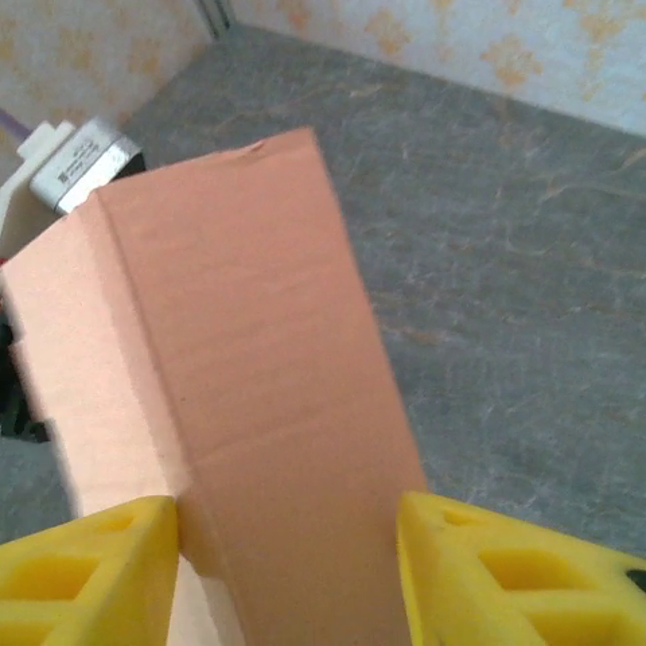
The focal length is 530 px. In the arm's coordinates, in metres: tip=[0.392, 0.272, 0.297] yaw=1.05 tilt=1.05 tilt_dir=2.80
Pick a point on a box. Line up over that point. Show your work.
Box: at (201, 350)
Going straight down, the gripper lands at: (284, 516)
Offset right in the picture ≈ -0.007 m
Offset up in the picture ≈ 0.022 m
Picture right, in the arm's axes = (cos(yaw), sin(yaw)) = (cos(1.05), sin(1.05)) = (0.498, 0.867)
Picture up, in the arm's axes = (-sin(yaw), cos(yaw)) = (-0.867, 0.498)
Move = offset right * picture right + offset up * picture up = -0.007 * (0.498, 0.867) + 0.022 * (-0.867, 0.498) = (-0.023, 0.005) m
New position = tip + move = (0.392, 0.272) + (-0.023, 0.005) = (0.369, 0.277) m
Length of the move = sqrt((-0.023)^2 + 0.005^2) = 0.024 m
Lined up before moving (within 0.02 m)? 0.024 >= 0.02, so no
